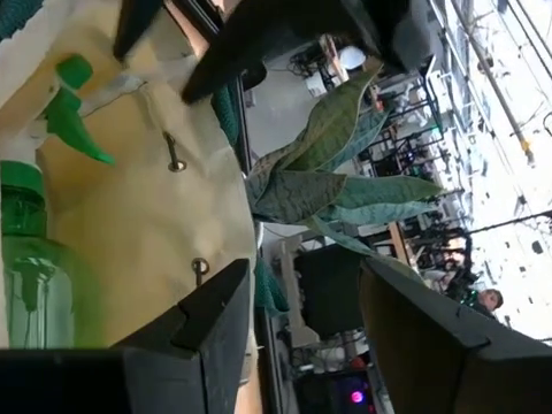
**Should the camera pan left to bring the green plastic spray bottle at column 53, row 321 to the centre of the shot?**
Yes.

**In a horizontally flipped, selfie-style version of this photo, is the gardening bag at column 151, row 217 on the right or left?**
Right.

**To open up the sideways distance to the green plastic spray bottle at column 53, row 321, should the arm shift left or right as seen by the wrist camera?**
Right.

